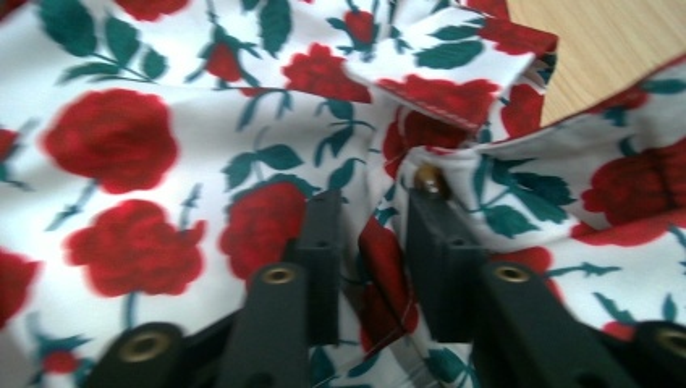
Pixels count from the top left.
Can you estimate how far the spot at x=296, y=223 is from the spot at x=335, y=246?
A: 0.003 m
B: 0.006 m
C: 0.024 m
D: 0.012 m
C: 0.024 m
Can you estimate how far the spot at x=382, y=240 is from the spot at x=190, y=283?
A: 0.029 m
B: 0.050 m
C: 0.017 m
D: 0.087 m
B: 0.050 m
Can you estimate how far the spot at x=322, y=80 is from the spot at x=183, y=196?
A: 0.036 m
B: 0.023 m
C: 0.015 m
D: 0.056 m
D: 0.056 m
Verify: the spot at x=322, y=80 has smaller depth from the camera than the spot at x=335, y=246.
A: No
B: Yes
A: No
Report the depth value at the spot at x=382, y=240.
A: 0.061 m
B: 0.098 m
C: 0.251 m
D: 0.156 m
B: 0.098 m
